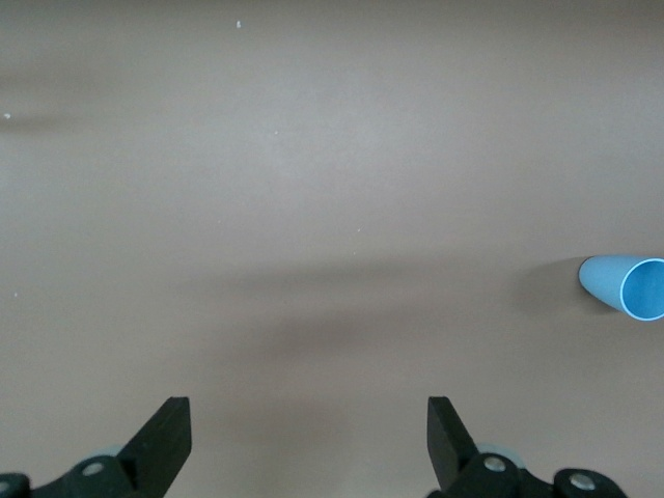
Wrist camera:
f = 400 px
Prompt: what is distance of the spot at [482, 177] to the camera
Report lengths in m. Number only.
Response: 0.563

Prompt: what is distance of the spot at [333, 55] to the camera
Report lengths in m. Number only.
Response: 0.528

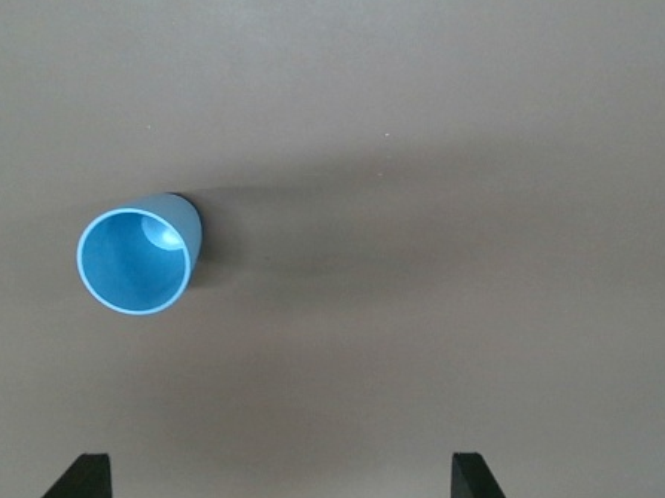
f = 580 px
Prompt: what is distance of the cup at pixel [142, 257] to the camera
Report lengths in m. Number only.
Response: 0.475

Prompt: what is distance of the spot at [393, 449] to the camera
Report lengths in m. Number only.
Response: 0.582

